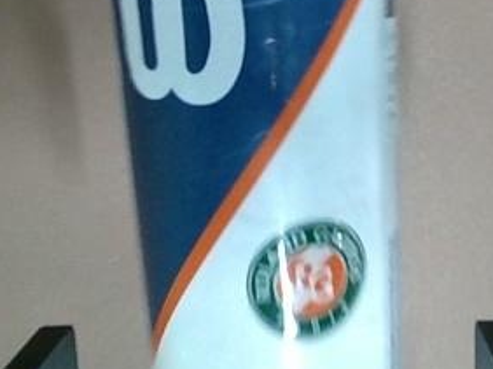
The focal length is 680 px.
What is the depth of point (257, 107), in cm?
14.0
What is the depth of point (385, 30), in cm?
15.4
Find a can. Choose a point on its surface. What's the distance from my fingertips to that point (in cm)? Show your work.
Where the fingertips would meet: at (277, 334), depth ≈ 16.4 cm
Can: at (266, 104), depth ≈ 14.0 cm
Forward = object depth - fingertip depth = 14.0 - 16.4 = -2.4 cm
Right of the fingertips ≈ -0.1 cm
Down from the fingertips ≈ -5.7 cm
Straight-line distance = sqrt(forward^2 + right^2 + down^2) = sqrt((-2.4)^2 + (-0.1)^2 + (-5.7)^2) = 6.2 cm
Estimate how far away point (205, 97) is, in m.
0.141
